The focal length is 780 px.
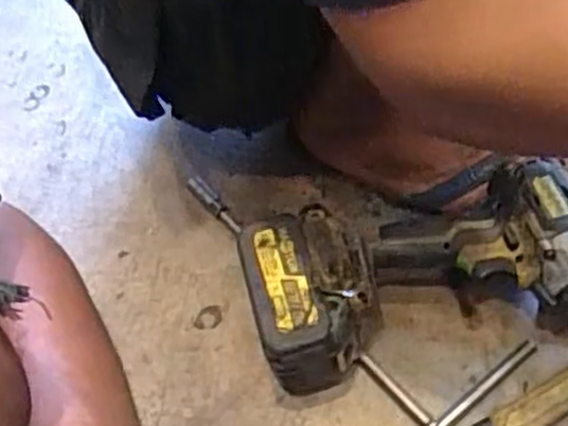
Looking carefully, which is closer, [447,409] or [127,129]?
[447,409]

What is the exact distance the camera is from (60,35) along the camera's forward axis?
34.34 inches

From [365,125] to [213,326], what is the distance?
0.197 metres

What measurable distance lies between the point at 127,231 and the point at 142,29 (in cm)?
19.1

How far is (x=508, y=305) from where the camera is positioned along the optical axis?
0.581 meters

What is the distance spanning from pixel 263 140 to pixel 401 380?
22.7cm

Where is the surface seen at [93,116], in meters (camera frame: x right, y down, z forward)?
(-0.190, -0.097, 0.791)

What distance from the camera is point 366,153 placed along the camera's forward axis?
0.630 metres

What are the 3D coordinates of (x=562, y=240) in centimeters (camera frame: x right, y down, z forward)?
(18.5, 1.8, 51.6)

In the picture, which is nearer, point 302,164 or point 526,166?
point 526,166

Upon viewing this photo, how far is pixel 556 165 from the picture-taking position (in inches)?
21.97

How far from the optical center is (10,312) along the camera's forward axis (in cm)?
21.7

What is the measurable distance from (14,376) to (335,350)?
32.2 centimetres

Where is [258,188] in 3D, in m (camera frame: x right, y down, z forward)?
(-0.023, -0.022, 0.697)

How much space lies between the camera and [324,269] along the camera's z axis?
53.2 centimetres

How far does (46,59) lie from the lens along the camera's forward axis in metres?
0.858

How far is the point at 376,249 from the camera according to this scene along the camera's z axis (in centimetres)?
56.7

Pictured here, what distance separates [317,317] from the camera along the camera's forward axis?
516 mm

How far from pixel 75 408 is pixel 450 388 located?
35.3 centimetres

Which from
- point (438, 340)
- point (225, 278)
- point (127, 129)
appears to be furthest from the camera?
point (127, 129)

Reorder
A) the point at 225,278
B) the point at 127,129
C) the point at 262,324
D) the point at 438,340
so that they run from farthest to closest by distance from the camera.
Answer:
the point at 127,129
the point at 225,278
the point at 438,340
the point at 262,324

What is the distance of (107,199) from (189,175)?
0.295ft
